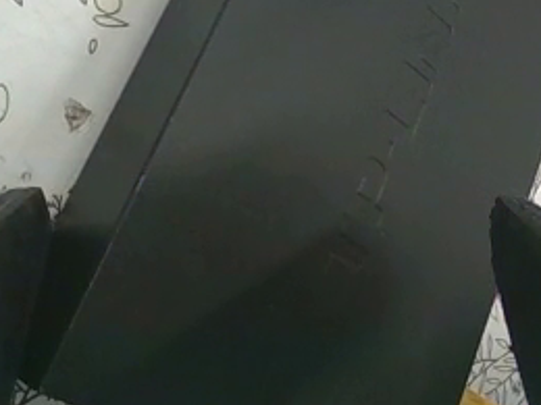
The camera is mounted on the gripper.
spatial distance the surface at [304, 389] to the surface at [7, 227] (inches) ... 3
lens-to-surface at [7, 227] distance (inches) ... 5
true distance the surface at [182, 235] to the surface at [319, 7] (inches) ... 2
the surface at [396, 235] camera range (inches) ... 7
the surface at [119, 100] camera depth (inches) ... 6
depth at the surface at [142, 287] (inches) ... 5
